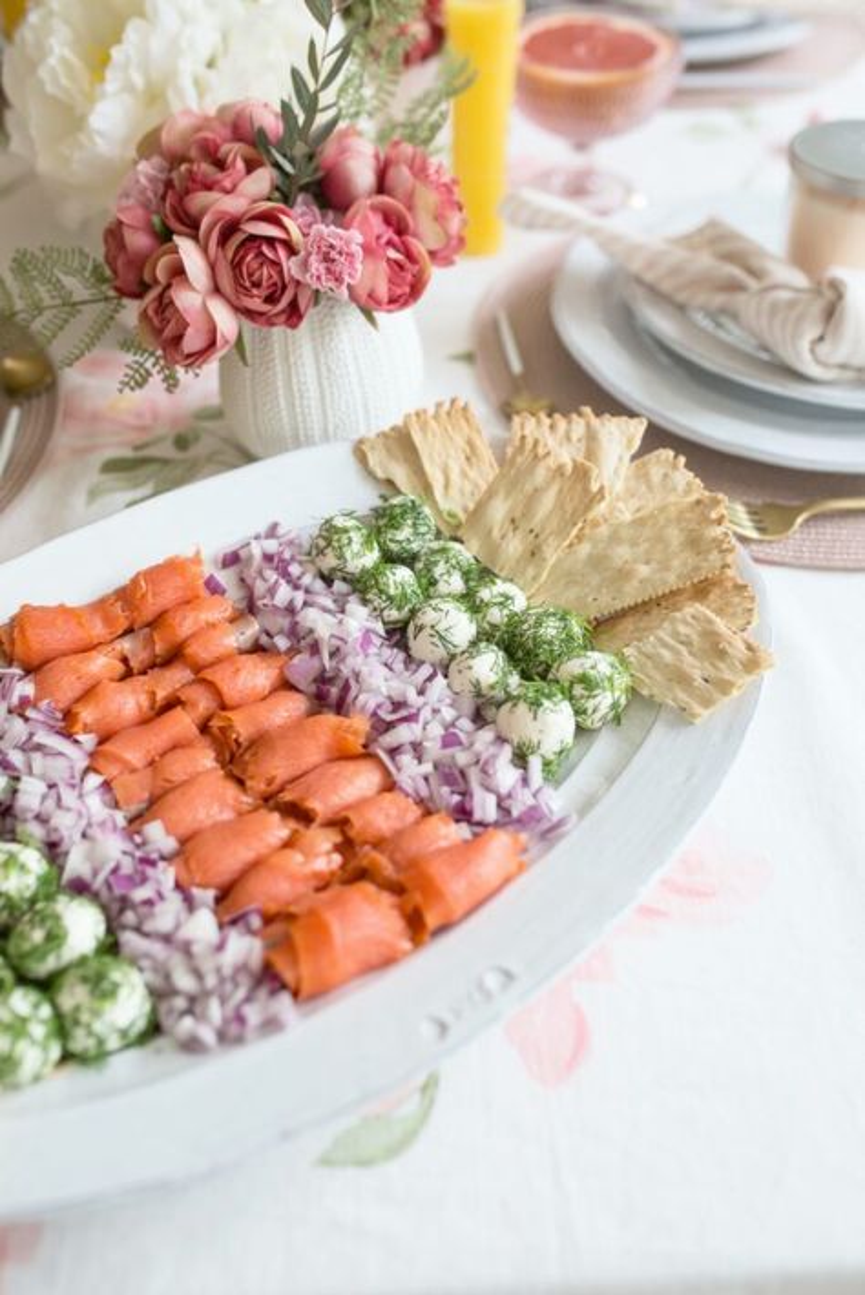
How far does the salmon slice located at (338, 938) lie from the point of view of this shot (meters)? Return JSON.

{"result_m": 0.697}

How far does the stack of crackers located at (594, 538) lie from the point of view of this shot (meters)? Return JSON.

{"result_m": 0.852}

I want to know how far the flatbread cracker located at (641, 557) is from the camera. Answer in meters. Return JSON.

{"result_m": 0.845}

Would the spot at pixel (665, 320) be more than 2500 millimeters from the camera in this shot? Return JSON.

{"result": false}

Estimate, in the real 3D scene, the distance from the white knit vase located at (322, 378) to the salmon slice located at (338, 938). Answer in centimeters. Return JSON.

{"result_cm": 31.6}

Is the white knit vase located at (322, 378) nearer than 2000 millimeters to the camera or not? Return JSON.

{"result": true}

